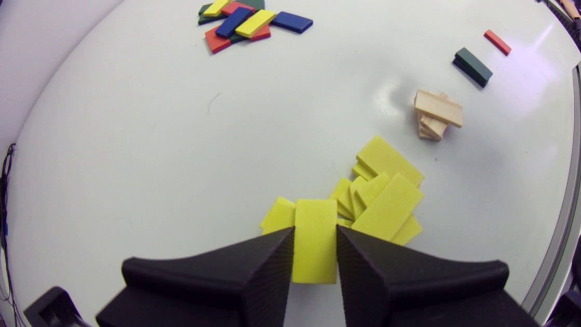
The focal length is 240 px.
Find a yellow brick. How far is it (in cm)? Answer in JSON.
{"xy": [314, 239], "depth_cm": 12.8}
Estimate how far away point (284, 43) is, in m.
0.202
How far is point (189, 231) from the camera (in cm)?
14.8
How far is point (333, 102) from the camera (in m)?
0.177
